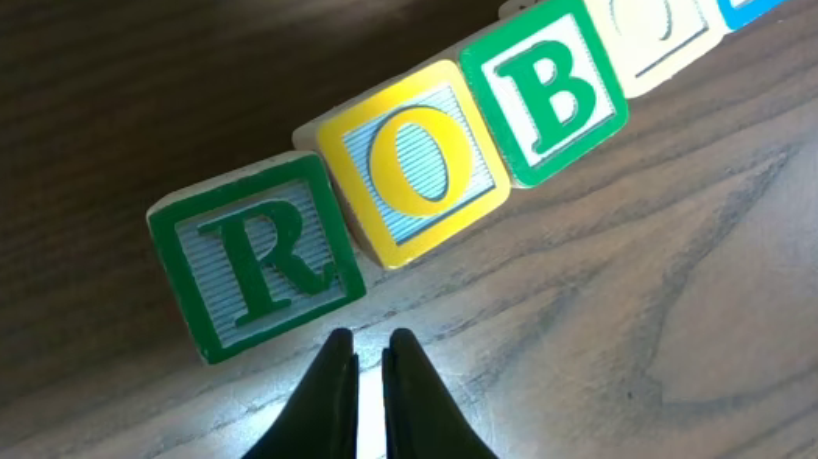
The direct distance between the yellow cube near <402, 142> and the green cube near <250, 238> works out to 3 cm.
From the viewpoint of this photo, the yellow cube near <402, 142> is 9 cm away.
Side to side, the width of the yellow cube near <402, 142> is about 3 cm.
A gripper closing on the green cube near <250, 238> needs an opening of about 3 cm.
